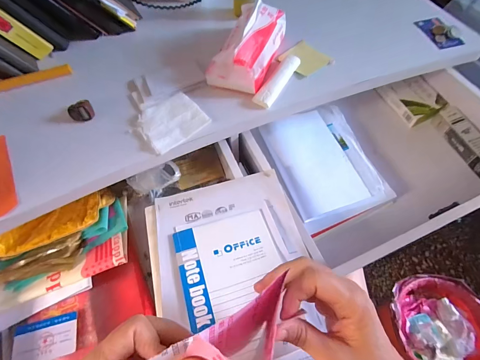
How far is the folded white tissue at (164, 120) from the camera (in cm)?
46.7
